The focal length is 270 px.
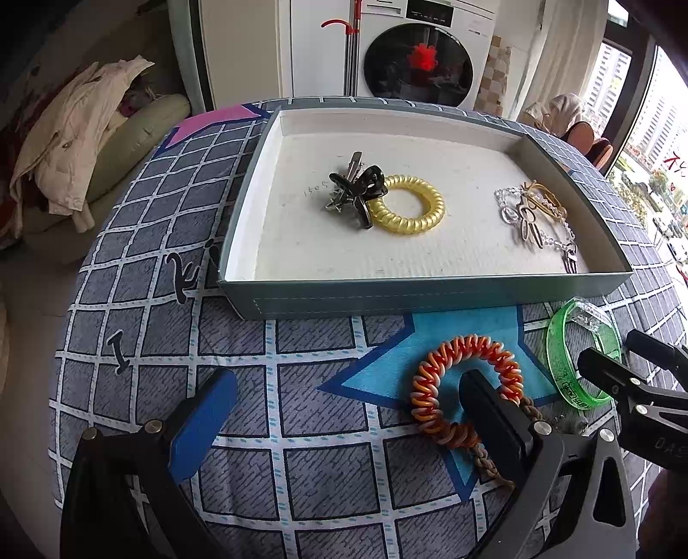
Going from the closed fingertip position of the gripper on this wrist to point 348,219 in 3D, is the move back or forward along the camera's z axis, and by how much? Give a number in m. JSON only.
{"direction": "forward", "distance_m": 0.033}

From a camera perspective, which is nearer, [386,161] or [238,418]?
[238,418]

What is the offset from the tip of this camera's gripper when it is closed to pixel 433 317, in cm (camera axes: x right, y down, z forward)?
(4.5, -2.3, 0.3)

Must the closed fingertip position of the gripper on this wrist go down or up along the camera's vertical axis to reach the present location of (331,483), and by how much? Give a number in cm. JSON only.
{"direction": "down", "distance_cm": 4.5}

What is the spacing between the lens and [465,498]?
0.085 metres

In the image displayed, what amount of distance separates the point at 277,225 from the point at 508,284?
0.451 feet

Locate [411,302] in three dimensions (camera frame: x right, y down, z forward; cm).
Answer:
(3.0, 0.4, 12.0)

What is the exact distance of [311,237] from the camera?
0.511 feet

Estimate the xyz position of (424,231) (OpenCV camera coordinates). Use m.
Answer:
(0.049, -0.040, 0.161)

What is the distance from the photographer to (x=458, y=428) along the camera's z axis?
3.79 inches

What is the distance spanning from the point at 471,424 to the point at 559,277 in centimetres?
9.1

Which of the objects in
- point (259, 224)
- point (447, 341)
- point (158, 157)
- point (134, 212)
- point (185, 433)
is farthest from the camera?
point (158, 157)

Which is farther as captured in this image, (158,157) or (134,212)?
(158,157)

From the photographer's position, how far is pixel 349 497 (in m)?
0.088

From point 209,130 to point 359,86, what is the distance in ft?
3.146

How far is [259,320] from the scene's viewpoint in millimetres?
127

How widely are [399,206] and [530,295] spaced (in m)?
0.103

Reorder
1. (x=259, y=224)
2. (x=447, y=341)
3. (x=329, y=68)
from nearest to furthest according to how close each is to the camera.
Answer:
(x=447, y=341) < (x=259, y=224) < (x=329, y=68)

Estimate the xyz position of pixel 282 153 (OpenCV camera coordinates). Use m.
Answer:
(-0.058, -0.126, 0.210)

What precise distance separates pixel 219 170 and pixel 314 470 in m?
0.238

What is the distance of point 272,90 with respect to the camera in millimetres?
688

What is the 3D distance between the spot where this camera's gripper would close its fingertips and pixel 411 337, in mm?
35

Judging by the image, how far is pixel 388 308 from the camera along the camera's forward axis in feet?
0.408

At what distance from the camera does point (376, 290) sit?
0.108 meters

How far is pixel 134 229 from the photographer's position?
0.167 m

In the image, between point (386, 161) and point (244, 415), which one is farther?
point (386, 161)
